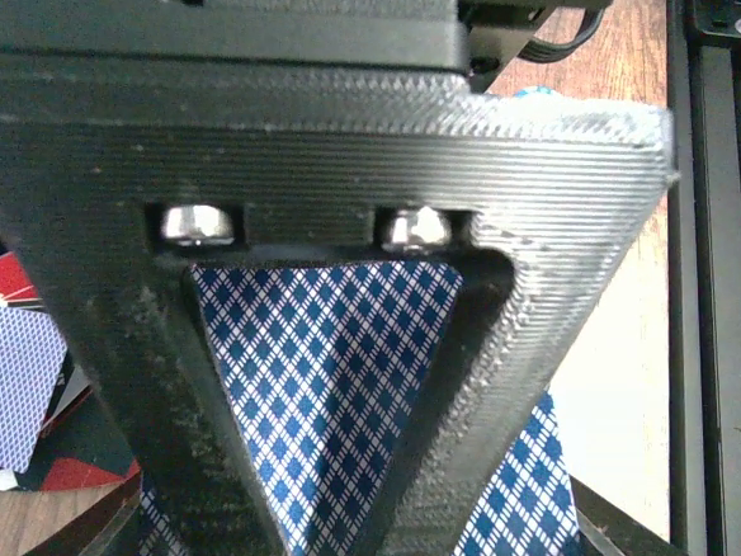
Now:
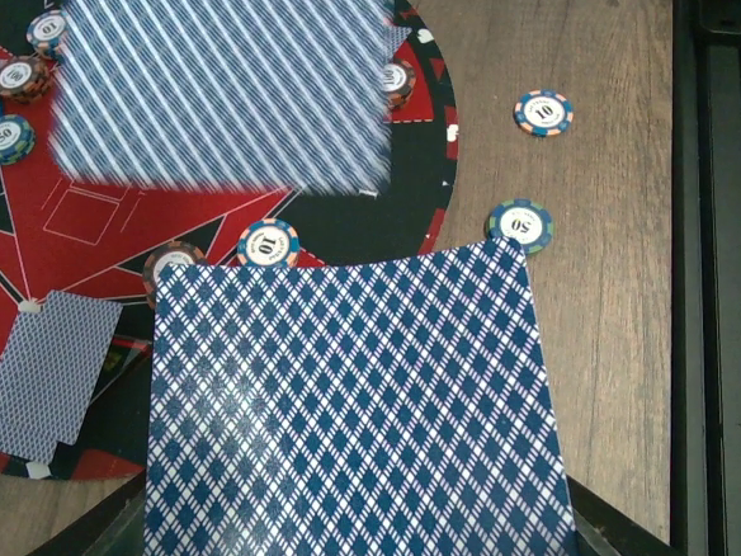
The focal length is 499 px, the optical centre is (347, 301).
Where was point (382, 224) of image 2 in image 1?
hidden
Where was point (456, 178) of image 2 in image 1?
hidden
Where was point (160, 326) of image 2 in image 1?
moved
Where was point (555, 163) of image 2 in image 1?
hidden
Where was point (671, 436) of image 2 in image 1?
[669, 441]
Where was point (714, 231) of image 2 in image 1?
[710, 233]
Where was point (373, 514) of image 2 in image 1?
moved
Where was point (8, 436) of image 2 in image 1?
out of view
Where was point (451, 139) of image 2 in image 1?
hidden
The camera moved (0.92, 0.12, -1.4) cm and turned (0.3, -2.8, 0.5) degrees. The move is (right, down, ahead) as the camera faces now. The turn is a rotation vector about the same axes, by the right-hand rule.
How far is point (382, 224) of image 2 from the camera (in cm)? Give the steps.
In image 1: hidden, so can't triangulate
Depth by eye ≈ 32.9 cm
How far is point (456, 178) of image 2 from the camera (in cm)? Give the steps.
In image 1: hidden, so can't triangulate
Depth by eye ≈ 34.0 cm
